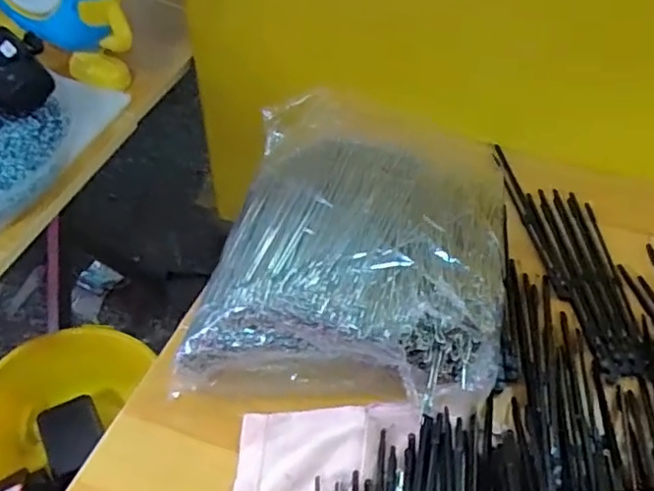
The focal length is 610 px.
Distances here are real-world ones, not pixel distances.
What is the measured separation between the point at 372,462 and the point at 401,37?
15.33 inches

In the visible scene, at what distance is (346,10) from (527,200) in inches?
9.39

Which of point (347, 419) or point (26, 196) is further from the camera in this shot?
point (26, 196)

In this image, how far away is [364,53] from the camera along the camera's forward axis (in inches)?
22.74

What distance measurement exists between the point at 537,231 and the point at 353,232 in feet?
0.60

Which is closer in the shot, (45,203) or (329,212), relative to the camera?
(329,212)

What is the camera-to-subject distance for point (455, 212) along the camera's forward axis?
0.45 m

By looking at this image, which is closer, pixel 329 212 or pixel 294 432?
pixel 294 432

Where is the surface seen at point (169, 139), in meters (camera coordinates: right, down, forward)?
(-0.320, -0.215, 1.233)

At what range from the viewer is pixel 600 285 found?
1.511 ft

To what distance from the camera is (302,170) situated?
45.6 centimetres

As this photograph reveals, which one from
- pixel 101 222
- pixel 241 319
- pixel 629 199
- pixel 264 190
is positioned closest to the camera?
pixel 241 319

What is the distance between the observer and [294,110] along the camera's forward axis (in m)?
0.52

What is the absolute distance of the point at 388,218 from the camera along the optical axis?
420mm

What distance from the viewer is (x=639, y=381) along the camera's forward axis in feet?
1.32

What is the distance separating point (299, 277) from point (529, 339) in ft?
0.56

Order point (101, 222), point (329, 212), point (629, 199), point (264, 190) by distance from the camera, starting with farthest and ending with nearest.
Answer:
point (101, 222) > point (629, 199) > point (264, 190) > point (329, 212)

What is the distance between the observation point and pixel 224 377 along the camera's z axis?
392 millimetres

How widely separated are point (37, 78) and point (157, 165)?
2.377 feet

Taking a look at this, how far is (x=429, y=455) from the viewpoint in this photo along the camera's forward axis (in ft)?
1.15

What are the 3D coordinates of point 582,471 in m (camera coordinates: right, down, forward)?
(0.143, 0.127, 0.340)

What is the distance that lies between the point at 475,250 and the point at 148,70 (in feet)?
1.39

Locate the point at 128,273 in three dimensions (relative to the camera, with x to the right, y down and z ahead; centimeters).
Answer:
(-38.2, 5.4, 116.6)
